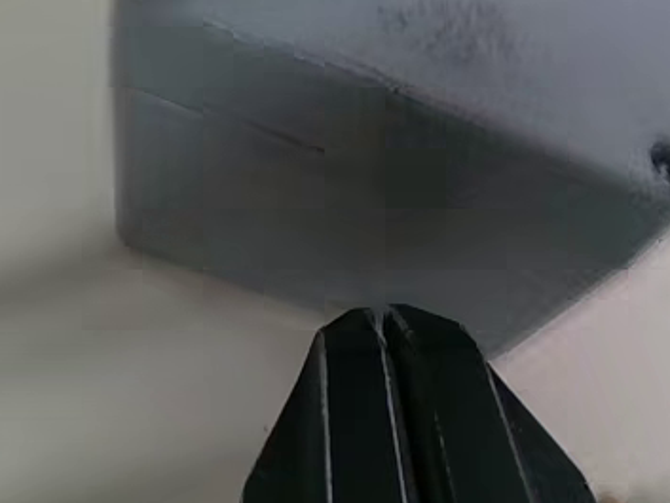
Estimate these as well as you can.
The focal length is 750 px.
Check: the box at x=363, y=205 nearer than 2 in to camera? No
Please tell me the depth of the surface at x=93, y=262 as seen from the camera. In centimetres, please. 12.6
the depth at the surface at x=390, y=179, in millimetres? 94
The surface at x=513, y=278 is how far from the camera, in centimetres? 10.5
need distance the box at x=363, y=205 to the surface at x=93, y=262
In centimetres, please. 5.3
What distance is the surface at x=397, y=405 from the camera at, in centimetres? 7.9
